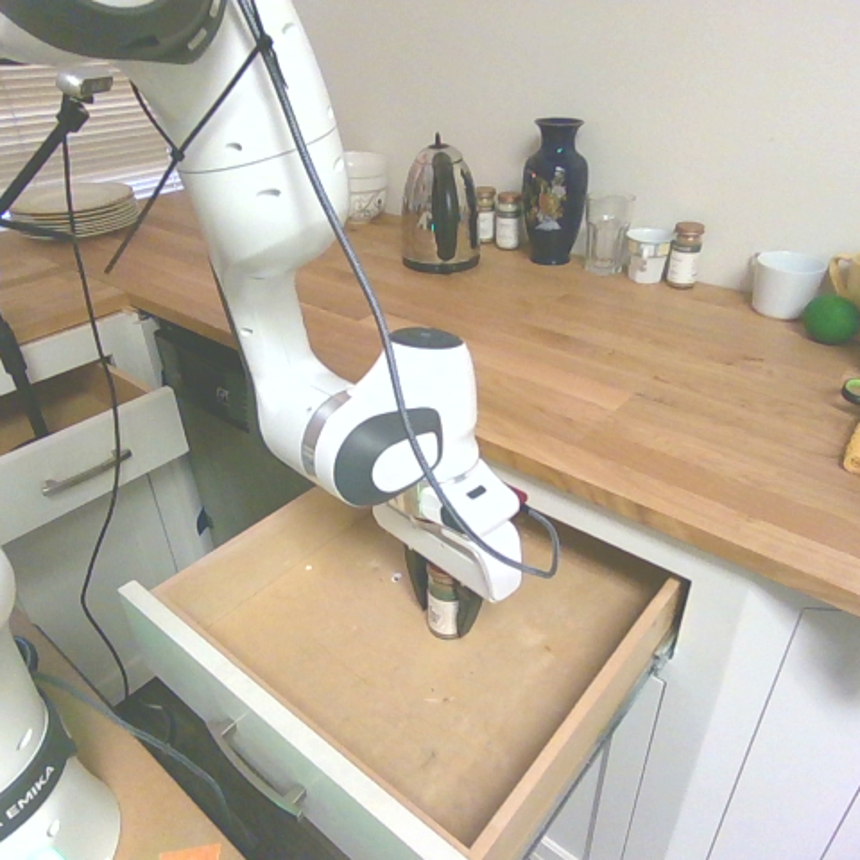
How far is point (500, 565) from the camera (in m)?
0.655
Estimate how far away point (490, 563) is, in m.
0.648
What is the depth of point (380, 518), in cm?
79.2
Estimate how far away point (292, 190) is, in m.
0.433
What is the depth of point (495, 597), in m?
0.670
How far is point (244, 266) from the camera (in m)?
0.482
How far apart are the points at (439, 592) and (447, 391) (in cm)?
29.0
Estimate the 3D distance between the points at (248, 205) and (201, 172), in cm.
3.5
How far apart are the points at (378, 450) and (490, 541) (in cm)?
15.8
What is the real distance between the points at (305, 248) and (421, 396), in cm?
17.9
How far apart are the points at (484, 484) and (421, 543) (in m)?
0.115
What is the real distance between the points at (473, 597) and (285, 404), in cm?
29.5
